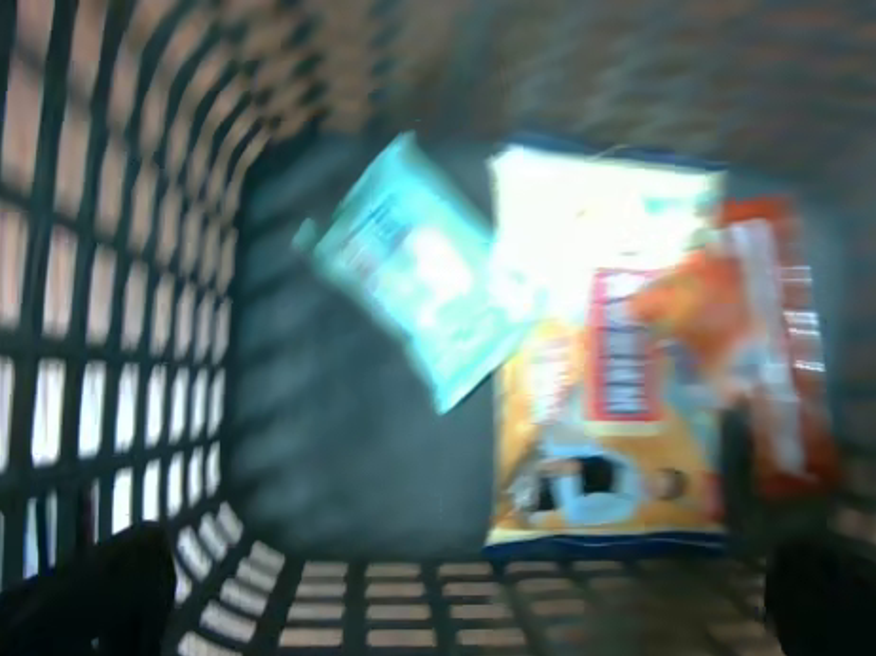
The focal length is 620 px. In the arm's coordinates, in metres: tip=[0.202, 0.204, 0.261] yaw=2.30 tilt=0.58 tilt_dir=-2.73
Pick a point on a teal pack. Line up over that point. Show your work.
Teal pack: pixel (401, 249)
Where the gripper would land: (374, 443)
Gap right in the image: about 0.009 m
Gap up in the image: about 0.100 m
Image right, in the arm's axes = (cos(yaw), sin(yaw)) = (cos(2.30), sin(2.30)) = (-0.666, 0.746)
Image up, in the arm's axes = (-sin(yaw), cos(yaw)) = (-0.746, -0.666)
Move = gap right * image right + gap up * image up = 0.009 * (-0.666, 0.746) + 0.100 * (-0.746, -0.666) = (-0.081, -0.060) m
Target = tip + move = (0.202, 0.204) + (-0.081, -0.060) = (0.121, 0.144) m
Distance to move = sqrt((-0.081)^2 + (-0.060)^2) = 0.101 m
Lined up before the move (within 0.02 m)? 0.101 >= 0.02, so no
